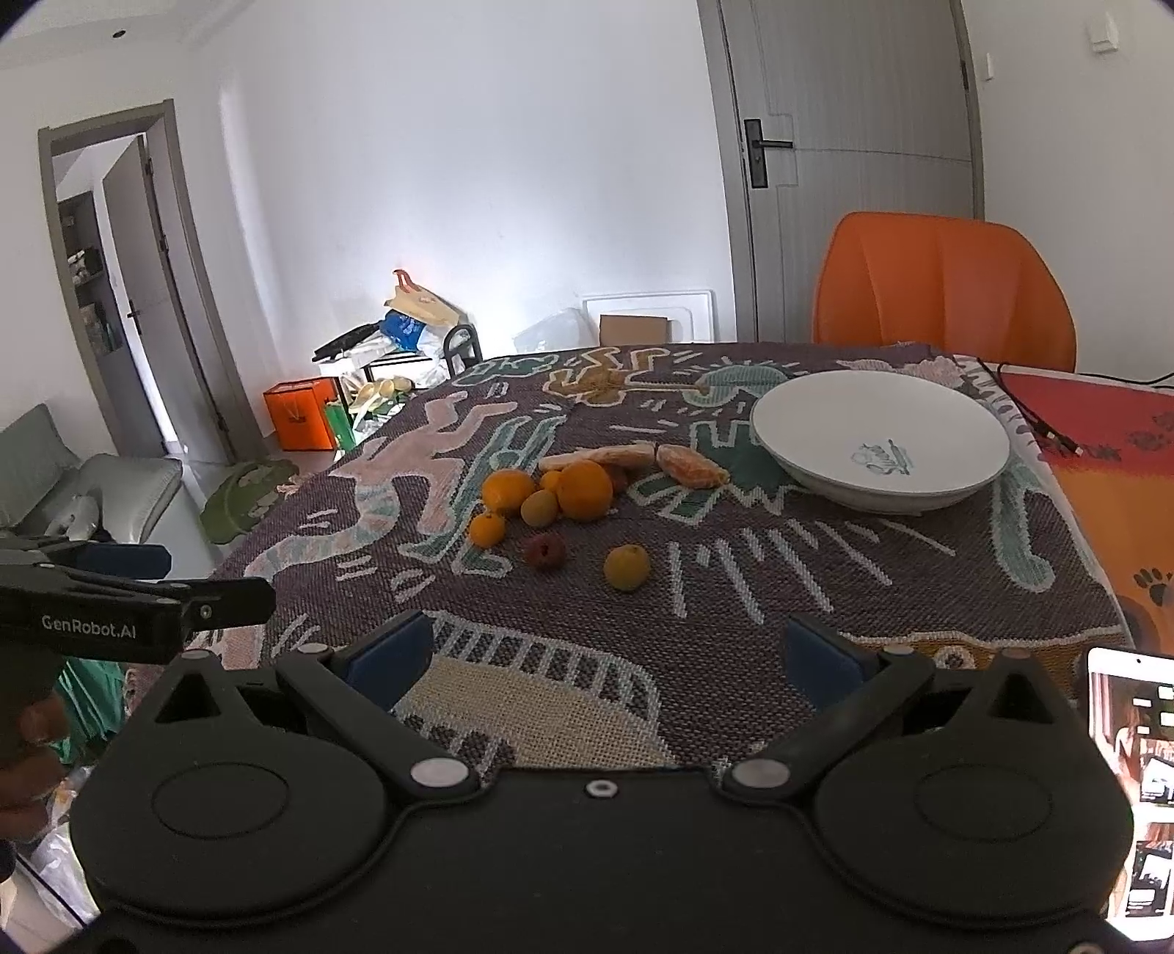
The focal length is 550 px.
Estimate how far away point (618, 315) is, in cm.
188.4
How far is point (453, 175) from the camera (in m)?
1.78
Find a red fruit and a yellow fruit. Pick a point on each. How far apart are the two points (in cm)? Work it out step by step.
Red fruit: pixel (545, 551), depth ≈ 34.4 cm
Yellow fruit: pixel (628, 565), depth ≈ 31.6 cm
Difference across the image ≈ 5.1 cm
Depth difference = 34.4 - 31.6 = 2.8 cm
Straight-line distance = sqrt(difference across the image^2 + depth difference^2) = sqrt(5.1^2 + 2.8^2) = 5.8 cm
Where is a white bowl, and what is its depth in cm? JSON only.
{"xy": [880, 441], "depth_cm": 41.3}
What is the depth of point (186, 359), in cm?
227.8
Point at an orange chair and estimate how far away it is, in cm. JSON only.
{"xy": [942, 292], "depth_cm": 75.7}
